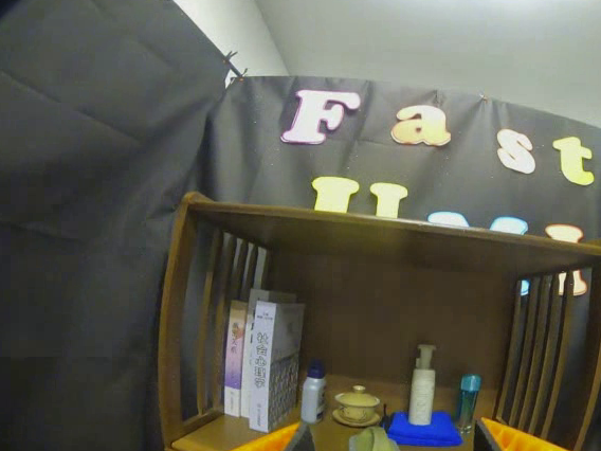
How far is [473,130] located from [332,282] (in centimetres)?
101.6

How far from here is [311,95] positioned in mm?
1497

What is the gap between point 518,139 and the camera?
1.192m

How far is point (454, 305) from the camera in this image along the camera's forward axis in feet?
2.075

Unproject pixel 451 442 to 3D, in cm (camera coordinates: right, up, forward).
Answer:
(22.3, -39.7, 41.2)

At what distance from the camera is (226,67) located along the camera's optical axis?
1.610 metres

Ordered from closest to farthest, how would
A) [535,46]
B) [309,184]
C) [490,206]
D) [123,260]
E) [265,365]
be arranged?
1. [265,365]
2. [123,260]
3. [490,206]
4. [309,184]
5. [535,46]

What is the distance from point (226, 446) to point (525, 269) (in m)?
0.586

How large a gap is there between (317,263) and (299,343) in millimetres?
199

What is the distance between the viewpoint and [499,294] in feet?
2.009

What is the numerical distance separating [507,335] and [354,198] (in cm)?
80.2

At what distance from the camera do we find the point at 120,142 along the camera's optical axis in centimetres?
100.5

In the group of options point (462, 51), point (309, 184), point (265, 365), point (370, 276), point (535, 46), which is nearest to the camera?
point (265, 365)

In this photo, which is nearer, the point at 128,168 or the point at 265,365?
the point at 265,365

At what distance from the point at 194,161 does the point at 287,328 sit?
1020mm

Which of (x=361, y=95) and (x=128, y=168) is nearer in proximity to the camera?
(x=128, y=168)

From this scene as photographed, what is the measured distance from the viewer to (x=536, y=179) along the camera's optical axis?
1104 millimetres

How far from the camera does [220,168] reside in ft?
4.398

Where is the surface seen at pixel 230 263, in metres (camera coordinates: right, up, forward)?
(-0.121, -0.068, 0.578)

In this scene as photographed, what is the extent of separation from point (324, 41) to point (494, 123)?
2034 millimetres

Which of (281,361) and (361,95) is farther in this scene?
(361,95)

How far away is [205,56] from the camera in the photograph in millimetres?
1429

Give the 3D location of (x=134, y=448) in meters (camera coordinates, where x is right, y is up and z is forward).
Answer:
(-0.621, -0.765, 0.813)
